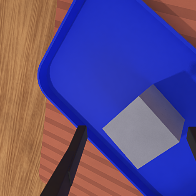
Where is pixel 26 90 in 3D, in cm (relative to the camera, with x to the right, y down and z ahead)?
(-10.9, -1.1, 32.3)

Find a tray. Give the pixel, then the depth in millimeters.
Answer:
(138, 57), 216 millimeters

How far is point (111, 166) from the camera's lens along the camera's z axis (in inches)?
11.09

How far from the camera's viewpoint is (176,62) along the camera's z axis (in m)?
0.197

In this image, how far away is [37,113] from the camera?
325mm

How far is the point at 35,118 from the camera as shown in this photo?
330 mm

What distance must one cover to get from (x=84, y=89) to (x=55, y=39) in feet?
0.234

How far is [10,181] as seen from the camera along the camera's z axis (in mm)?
416

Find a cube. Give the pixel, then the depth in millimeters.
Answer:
(146,127), 174 millimeters

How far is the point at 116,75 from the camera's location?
236 millimetres

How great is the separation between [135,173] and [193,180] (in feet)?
0.247

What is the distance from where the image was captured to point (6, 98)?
0.350m

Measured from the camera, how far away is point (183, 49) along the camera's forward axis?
0.190 meters

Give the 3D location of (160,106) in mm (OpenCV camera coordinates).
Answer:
(63, 8, 187)
